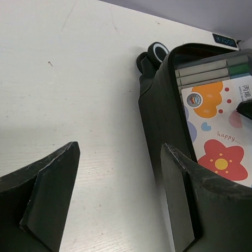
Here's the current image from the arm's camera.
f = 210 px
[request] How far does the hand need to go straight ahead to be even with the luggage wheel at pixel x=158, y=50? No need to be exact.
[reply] 287mm
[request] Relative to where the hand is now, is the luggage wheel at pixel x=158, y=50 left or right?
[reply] Right
